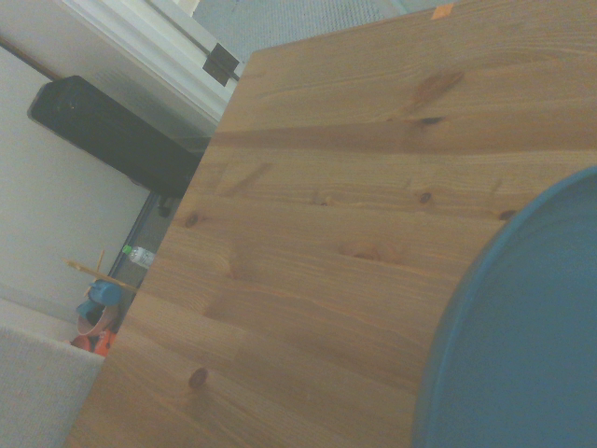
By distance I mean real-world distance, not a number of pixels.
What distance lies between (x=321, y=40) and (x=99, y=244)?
2.08 m

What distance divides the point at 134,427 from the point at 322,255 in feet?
0.91

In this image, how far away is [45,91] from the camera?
2165 mm

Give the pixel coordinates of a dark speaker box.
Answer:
(111, 130)

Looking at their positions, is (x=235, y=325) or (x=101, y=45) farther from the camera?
(x=101, y=45)

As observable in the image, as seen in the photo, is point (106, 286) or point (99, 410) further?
point (106, 286)

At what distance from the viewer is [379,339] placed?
43.8 centimetres

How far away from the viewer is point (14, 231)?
2.29 m

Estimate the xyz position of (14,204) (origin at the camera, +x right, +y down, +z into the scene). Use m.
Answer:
(-1.123, -0.105, 2.276)

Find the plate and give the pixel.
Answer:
[523, 336]

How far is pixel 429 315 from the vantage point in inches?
16.41

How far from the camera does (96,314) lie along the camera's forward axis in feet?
7.84

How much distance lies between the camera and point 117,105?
7.054 ft

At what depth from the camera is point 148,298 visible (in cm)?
69.8

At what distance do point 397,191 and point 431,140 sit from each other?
5.4 centimetres

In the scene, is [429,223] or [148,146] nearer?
[429,223]

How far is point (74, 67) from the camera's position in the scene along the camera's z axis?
85.65 inches

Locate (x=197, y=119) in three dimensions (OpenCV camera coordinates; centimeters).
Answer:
(-39.0, -44.2, 224.4)

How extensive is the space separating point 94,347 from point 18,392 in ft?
5.97
